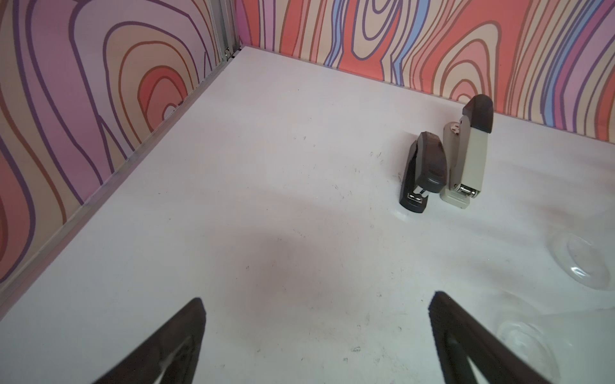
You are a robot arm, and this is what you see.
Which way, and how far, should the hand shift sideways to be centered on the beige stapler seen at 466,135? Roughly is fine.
In the left-right direction, the beige stapler seen at 466,135 is displaced from the claw by 0.20m right.
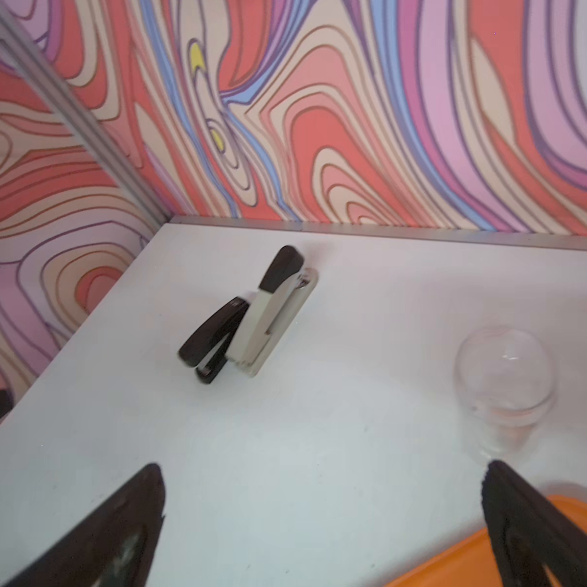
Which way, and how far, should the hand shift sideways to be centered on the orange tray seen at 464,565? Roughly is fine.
In the left-right direction, the orange tray seen at 464,565 is displaced from the claw by 0.10m right.
